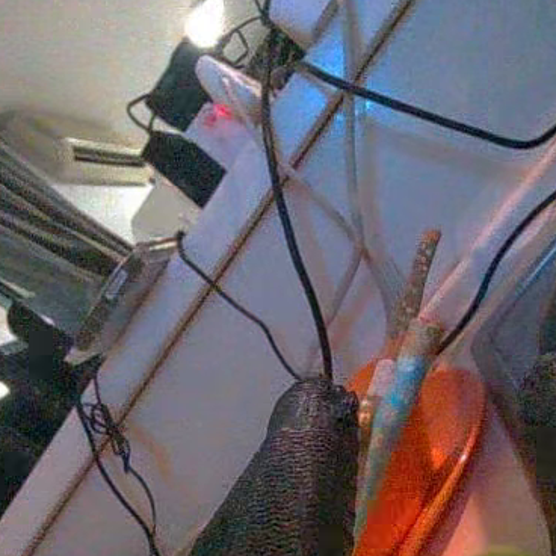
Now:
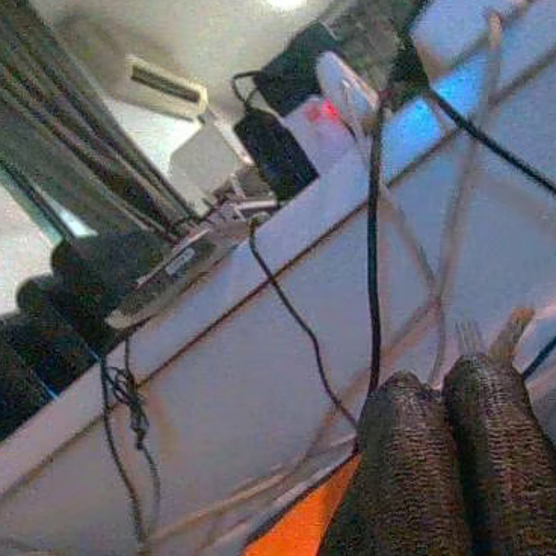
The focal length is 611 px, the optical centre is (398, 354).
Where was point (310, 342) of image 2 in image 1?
[261, 331]
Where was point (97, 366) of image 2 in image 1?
[74, 409]
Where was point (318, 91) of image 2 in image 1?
[207, 97]
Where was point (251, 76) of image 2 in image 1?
[143, 100]
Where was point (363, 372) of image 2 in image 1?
[320, 346]
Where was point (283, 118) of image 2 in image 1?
[185, 133]
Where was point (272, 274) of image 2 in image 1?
[211, 277]
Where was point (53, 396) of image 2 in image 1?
[43, 451]
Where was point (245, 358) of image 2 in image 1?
[208, 364]
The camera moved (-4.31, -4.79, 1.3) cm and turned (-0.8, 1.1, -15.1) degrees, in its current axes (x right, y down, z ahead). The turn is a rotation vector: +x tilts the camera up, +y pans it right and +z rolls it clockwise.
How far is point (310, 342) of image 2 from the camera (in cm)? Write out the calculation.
Same point in image 1: (261, 331)
Lens distortion: small
Corrected for the turn = (261, 331) rotated by (0.8, -1.1, 15.1) degrees = (261, 286)
Parallax in y = 286 - 342 = -56 px
Pixels from centre = 286 - 354 = -68 px
Depth = (focal length * move down - pixels from centre * move ahead) / parallax = (611 * (-4.79) - (-68) * 1.3) / (-56) = (-2926.69 - (-88.4)) / (-56) = -2838.29 / (-56) = 50.7 cm
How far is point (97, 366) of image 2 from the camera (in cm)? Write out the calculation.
Same point in image 1: (74, 409)
Lens distortion: small
Corrected for the turn = (74, 409) rotated by (0.8, -1.1, 15.1) degrees = (57, 312)
Parallax in y = 312 - 366 = -54 px
Pixels from centre = 312 - 354 = -42 px
Depth = (focal length * move down - pixels from centre * move ahead) / parallax = (611 * (-4.79) - (-42) * 1.3) / (-54) = (-2926.69 - (-54.6)) / (-54) = -2872.09 / (-54) = 53.2 cm
